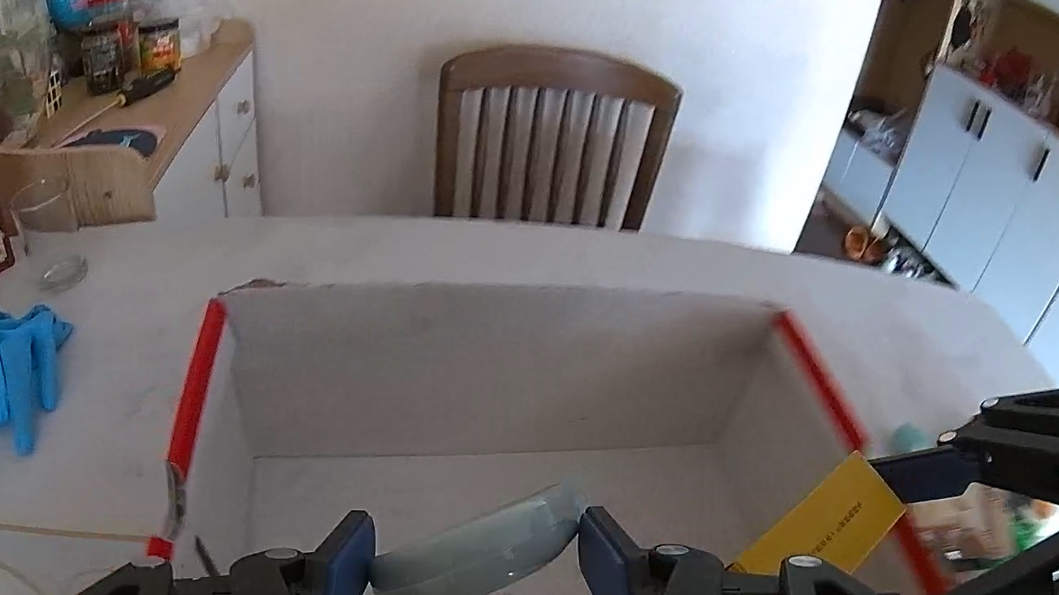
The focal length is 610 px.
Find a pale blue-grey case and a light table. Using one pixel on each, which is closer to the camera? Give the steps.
Pale blue-grey case: at (480, 555), depth ≈ 12.5 cm
Light table: at (99, 291), depth ≈ 41.1 cm
Depths: 12.5 < 41.1
Closer to the camera: pale blue-grey case
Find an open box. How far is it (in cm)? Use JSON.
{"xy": [483, 378], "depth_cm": 30.3}
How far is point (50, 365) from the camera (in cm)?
32.7
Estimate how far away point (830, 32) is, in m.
1.02
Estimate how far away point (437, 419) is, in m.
0.32
